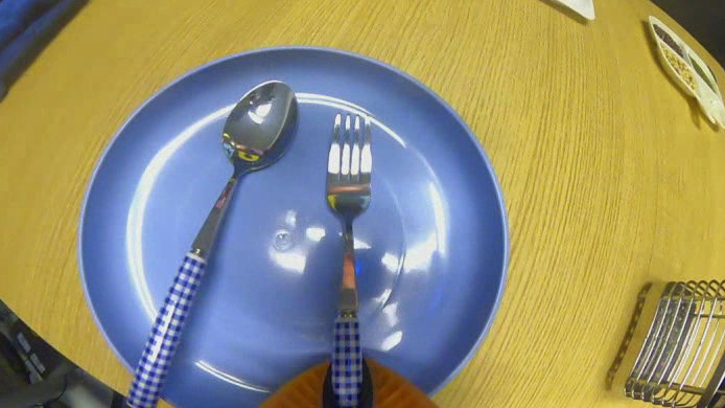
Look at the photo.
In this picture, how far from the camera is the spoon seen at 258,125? 157 mm
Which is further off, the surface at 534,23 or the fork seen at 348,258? the surface at 534,23
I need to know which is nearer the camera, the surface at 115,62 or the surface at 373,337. the surface at 373,337
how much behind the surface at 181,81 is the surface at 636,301 29 mm
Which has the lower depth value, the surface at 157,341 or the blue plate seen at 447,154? the surface at 157,341
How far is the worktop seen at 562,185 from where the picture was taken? 190 mm
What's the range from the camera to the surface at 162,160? 158 mm
